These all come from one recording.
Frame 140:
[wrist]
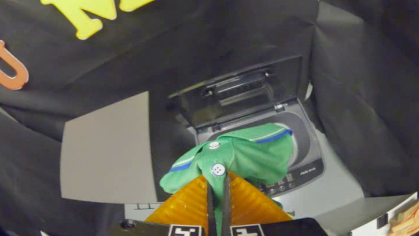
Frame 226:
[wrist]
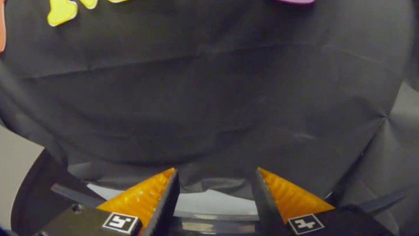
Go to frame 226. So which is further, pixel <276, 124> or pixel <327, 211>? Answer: pixel <276, 124>
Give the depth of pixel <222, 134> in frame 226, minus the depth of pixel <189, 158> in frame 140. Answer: 416 mm
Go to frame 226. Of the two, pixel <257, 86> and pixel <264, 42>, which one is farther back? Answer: pixel <257, 86>
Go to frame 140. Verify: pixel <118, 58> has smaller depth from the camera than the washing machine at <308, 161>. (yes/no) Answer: no
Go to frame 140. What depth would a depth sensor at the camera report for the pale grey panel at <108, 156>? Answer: 417 mm
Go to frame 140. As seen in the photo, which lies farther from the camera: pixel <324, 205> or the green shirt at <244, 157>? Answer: pixel <324, 205>
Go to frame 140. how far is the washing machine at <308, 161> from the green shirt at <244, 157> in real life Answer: 470 mm
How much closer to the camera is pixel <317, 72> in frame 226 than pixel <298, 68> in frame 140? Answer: 97 mm
